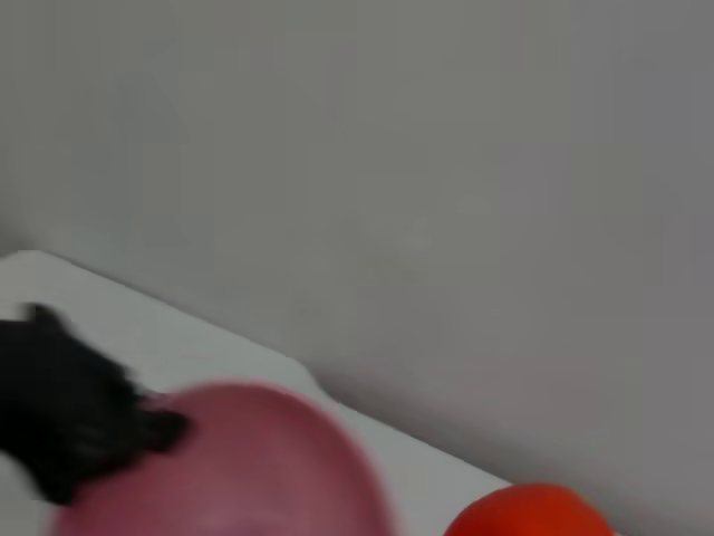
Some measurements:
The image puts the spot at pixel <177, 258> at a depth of 61.4 cm.
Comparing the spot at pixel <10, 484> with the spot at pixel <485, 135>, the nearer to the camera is the spot at pixel <485, 135>.
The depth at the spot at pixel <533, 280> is 42.6 cm.
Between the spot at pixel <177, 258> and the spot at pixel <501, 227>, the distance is 32.0 cm.
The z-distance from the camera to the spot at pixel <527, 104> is 37.3 cm.
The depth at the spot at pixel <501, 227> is 42.0 cm.
